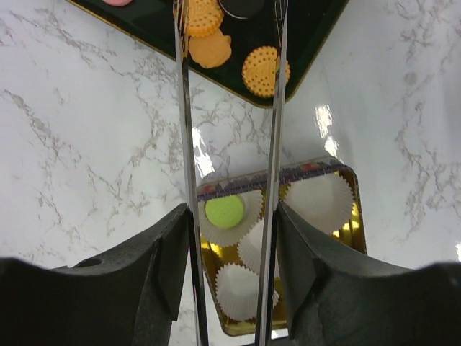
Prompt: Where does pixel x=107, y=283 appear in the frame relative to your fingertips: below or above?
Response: below

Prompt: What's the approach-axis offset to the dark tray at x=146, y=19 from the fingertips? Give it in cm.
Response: 22

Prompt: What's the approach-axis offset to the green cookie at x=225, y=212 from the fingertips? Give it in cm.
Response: 9

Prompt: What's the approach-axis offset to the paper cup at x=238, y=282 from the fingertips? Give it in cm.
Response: 3

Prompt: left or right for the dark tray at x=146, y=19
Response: left

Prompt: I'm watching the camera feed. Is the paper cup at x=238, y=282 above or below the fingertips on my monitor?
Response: below

